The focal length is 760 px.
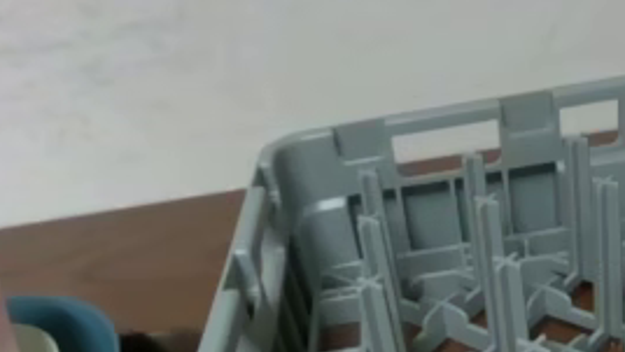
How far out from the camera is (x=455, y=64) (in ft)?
1.94

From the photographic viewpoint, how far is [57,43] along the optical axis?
0.61 metres

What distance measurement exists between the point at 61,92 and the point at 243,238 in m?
0.35

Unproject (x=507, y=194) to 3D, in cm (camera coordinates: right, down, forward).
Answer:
(11.3, 1.1, 43.0)

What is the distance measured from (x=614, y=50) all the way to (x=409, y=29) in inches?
6.27

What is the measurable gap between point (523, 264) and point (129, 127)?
0.36 meters

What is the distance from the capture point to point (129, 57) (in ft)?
2.02

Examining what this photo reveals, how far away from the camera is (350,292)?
432 millimetres

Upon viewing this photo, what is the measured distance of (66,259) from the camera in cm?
59.3

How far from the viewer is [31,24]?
0.61 metres

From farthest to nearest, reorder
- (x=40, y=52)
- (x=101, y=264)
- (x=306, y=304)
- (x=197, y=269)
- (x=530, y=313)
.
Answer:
1. (x=40, y=52)
2. (x=101, y=264)
3. (x=197, y=269)
4. (x=306, y=304)
5. (x=530, y=313)

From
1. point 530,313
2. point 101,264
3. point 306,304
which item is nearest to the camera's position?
point 530,313

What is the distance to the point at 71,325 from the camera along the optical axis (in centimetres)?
40.5

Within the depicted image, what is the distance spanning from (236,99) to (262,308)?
31.8cm

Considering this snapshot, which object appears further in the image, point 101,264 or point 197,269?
point 101,264

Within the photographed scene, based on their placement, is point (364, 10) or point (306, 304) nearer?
point (306, 304)

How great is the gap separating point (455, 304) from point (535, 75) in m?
0.26

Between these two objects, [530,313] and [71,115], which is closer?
[530,313]

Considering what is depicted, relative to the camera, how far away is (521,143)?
42.4cm

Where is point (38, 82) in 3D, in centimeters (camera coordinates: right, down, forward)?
(-20.9, -7.0, 62.9)

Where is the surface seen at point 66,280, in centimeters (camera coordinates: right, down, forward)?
(-17.5, 7.7, 56.4)

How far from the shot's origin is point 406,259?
1.444 ft

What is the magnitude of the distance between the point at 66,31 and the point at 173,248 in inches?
7.24
